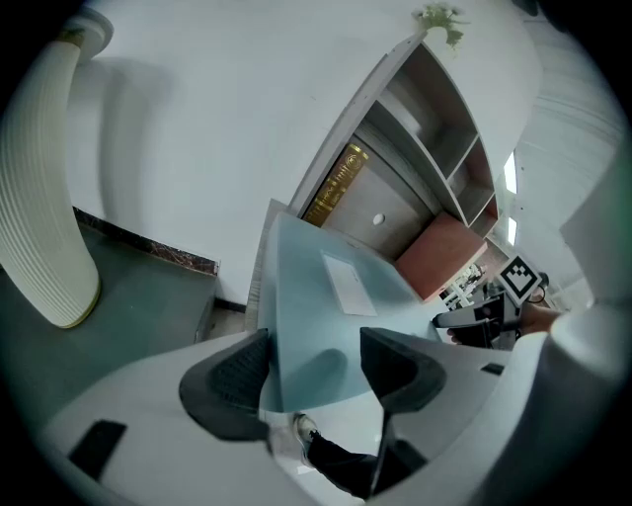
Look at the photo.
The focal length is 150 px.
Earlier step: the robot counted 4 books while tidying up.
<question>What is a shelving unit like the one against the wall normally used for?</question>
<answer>It is used for storing and displaying things.</answer>
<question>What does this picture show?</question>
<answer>A wide-angle view past two dark gripper jaws shows a pale blue object in front of a grey shelving unit, with a white ribbed column-like object to the left and a person's leg and shoe at the bottom.</answer>
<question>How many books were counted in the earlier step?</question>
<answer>The robot counted 4 books.</answer>
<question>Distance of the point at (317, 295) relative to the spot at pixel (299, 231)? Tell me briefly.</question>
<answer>About 7.6 cm.</answer>
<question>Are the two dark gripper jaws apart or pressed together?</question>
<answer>Apart</answer>
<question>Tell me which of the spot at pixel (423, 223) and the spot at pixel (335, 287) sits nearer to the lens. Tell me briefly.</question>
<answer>The spot at pixel (335, 287).</answer>
